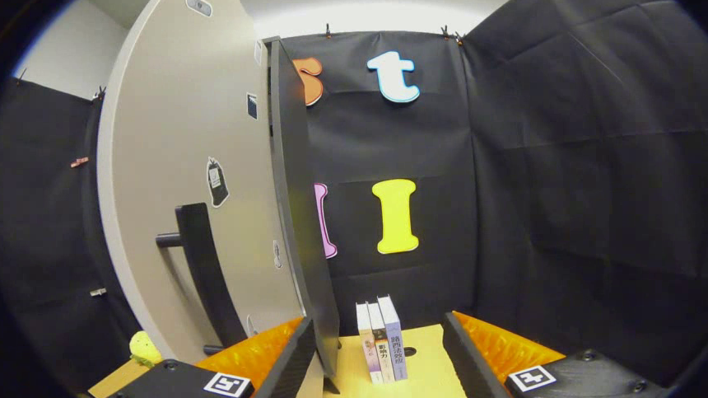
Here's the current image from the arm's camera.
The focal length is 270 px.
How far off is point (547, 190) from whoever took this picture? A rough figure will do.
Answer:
About 66 cm from the camera.
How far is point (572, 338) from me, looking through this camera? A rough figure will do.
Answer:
Maybe 50 cm.
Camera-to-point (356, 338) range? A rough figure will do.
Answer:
About 80 cm from the camera.
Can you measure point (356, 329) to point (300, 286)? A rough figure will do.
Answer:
About 65 cm apart.
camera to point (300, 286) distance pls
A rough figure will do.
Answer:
Point (300, 286) sits about 47 cm away.
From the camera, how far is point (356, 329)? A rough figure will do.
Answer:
96 cm.
